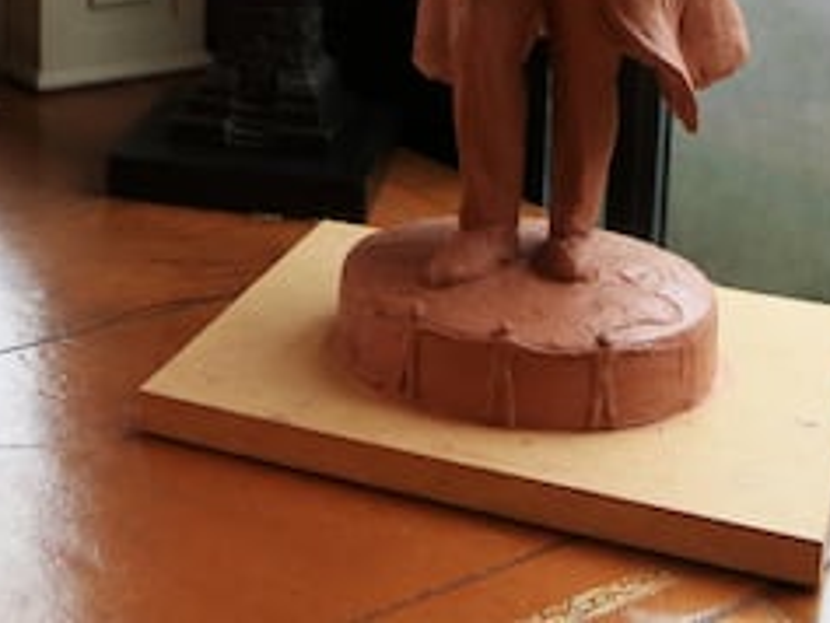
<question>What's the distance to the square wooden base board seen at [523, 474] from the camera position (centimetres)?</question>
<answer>approx. 119.8 centimetres</answer>
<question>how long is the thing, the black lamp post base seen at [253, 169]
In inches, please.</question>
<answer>approx. 5.7 inches</answer>
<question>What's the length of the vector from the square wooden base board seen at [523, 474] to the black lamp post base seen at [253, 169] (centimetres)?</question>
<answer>approx. 39.6 centimetres</answer>
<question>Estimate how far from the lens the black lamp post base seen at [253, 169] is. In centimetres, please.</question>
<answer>approx. 156.9 centimetres</answer>
